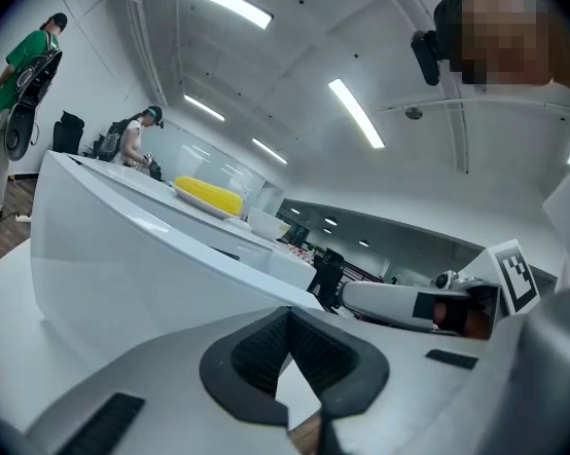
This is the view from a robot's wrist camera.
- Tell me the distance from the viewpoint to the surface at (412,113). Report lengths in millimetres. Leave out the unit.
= 1208
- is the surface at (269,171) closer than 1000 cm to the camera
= Yes.
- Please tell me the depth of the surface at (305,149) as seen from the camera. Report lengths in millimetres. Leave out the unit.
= 4955
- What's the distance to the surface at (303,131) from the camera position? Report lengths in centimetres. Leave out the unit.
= 406.1
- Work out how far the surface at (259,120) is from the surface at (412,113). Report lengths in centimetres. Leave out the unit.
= 420.5
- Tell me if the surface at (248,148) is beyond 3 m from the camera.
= Yes.
